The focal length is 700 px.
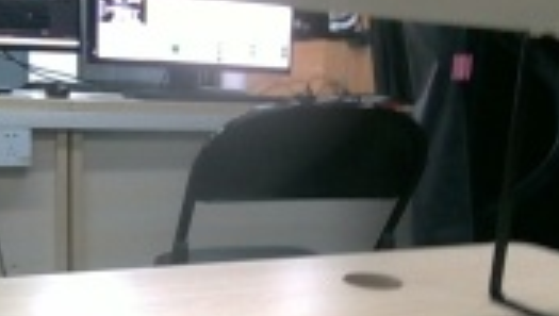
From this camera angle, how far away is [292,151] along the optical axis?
1167 millimetres

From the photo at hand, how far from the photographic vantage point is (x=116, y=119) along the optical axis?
5.285 ft

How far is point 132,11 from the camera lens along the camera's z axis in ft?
6.261

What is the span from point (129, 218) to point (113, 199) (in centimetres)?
6.4

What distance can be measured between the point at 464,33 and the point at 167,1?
2.604ft

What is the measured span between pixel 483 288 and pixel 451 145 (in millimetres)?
1097

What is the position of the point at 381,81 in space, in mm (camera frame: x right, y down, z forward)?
(317, -237, 2308)

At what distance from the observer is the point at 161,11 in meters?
1.944

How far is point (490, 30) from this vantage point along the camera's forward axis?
5.474ft

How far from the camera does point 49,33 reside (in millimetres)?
1862

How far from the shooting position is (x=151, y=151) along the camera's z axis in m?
1.685

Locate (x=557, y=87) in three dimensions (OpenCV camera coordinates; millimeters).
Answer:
(600, -147, 1614)

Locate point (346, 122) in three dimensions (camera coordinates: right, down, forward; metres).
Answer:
(0.107, -0.055, 1.188)

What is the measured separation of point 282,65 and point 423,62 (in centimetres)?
52.1

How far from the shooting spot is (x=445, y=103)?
65.90 inches

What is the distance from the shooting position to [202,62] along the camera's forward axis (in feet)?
6.592

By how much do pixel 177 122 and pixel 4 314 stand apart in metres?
1.251

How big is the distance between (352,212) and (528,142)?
444mm
